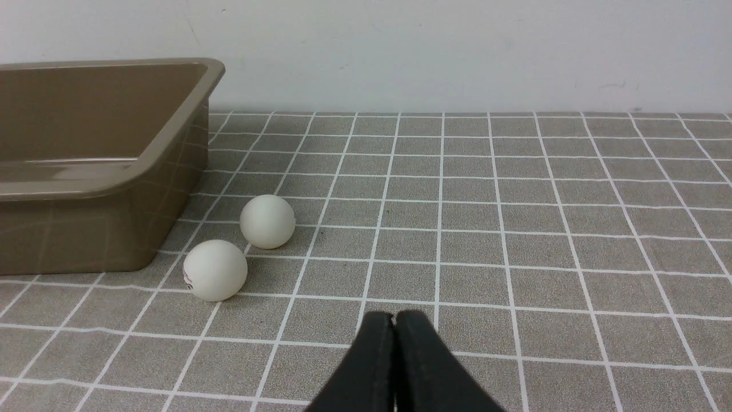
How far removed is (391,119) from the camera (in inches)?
22.81

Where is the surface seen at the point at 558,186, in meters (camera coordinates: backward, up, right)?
(-0.449, 0.025, 0.157)

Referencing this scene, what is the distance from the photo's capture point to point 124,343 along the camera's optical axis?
0.330 metres

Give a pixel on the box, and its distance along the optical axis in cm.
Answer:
[86, 229], 34.1 cm

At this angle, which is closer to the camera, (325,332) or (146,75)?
(325,332)

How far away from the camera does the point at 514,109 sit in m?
0.588

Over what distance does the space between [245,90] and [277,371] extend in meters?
0.394

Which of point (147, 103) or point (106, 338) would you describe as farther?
point (147, 103)

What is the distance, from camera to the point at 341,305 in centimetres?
34.5

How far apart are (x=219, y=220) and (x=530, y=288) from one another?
253mm

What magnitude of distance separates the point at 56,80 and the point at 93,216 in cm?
23.0

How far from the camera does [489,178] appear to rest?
46.6 cm

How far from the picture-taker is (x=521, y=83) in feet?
1.873

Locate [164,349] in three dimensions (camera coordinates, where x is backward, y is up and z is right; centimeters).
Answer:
(-32.3, -8.3, -13.2)

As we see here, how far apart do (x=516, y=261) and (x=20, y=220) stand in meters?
0.332

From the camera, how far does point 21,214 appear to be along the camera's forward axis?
0.329 m

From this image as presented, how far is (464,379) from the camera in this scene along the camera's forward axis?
0.085 metres

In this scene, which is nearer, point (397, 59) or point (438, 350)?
point (438, 350)
